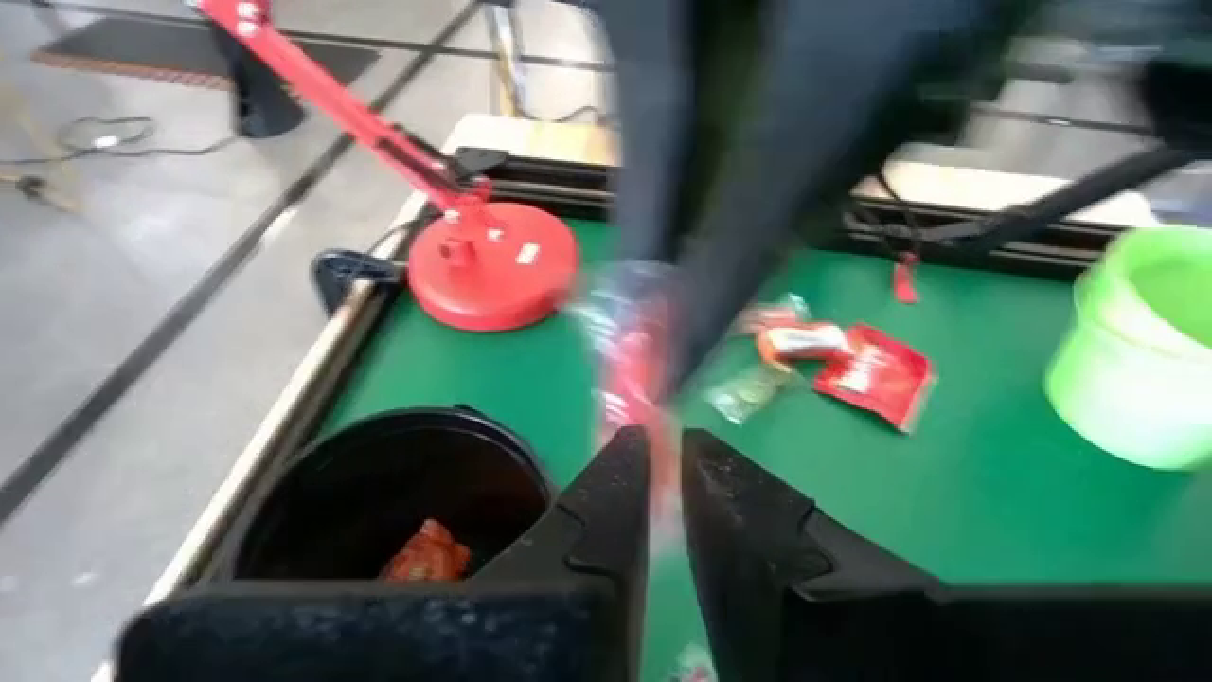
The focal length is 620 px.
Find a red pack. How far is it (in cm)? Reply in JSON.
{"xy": [881, 379], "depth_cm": 47.3}
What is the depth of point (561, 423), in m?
0.450
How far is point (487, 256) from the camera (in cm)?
52.8
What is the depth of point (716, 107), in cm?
11.1
